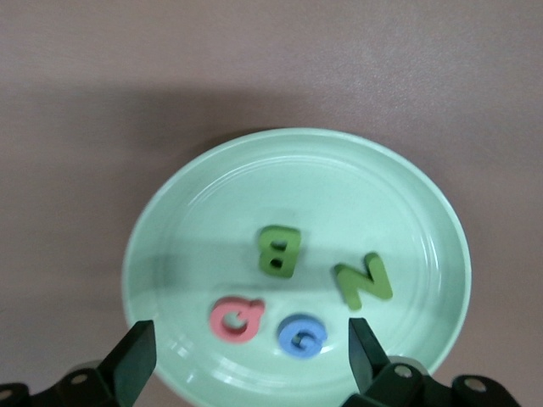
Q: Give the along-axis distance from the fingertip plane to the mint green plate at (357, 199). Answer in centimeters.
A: About 3.3 cm.
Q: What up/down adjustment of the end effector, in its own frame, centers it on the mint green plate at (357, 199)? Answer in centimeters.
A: Up by 5.9 cm.
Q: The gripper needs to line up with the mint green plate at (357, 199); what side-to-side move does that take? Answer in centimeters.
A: Right by 6.0 cm.
